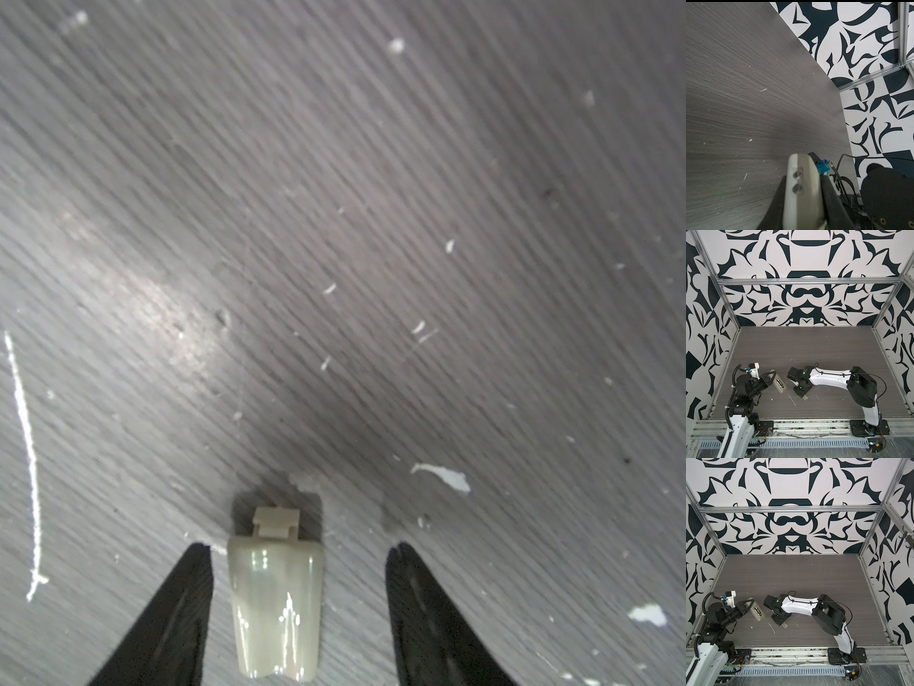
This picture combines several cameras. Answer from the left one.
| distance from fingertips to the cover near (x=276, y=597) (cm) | 1.2 |
